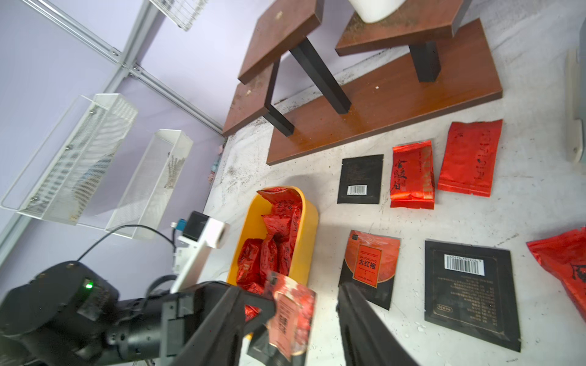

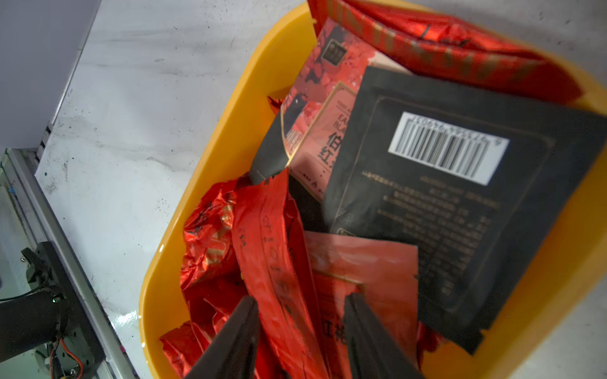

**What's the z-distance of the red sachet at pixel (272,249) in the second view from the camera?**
The red sachet at pixel (272,249) in the second view appears at a camera distance of 97mm.

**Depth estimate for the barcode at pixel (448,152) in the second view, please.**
Seen from the camera, the barcode at pixel (448,152) in the second view lies at a depth of 82mm.

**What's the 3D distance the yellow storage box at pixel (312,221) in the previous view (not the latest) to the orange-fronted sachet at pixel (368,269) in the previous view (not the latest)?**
The Euclidean distance from the yellow storage box at pixel (312,221) in the previous view (not the latest) to the orange-fronted sachet at pixel (368,269) in the previous view (not the latest) measures 117mm.

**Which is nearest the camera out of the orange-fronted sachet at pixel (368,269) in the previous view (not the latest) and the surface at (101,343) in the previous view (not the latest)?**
Between the orange-fronted sachet at pixel (368,269) in the previous view (not the latest) and the surface at (101,343) in the previous view (not the latest), the one more in the foreground is the surface at (101,343) in the previous view (not the latest).

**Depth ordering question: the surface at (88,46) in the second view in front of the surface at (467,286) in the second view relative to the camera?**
No.

